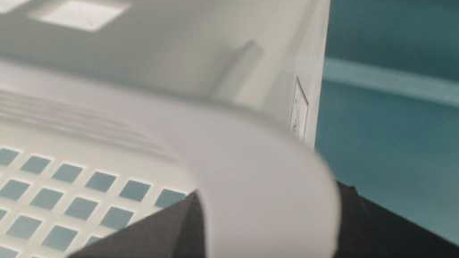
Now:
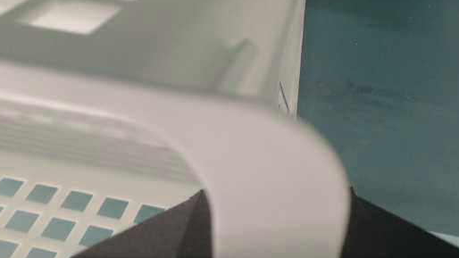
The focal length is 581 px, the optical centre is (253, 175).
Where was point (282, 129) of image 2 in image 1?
moved
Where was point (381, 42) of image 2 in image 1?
out of view
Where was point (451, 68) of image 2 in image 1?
out of view
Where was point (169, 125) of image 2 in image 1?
moved
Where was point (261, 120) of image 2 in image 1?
moved
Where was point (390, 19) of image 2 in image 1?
out of view
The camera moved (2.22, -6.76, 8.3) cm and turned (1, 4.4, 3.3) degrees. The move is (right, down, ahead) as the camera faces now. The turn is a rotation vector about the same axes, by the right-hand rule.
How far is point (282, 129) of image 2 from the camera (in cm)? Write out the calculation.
In image 1: it moved, so can't triangulate
Estimated depth ≈ 7.8 cm
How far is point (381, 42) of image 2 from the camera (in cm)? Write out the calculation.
In image 1: out of view, so can't triangulate
Estimated depth ≈ 18.5 cm
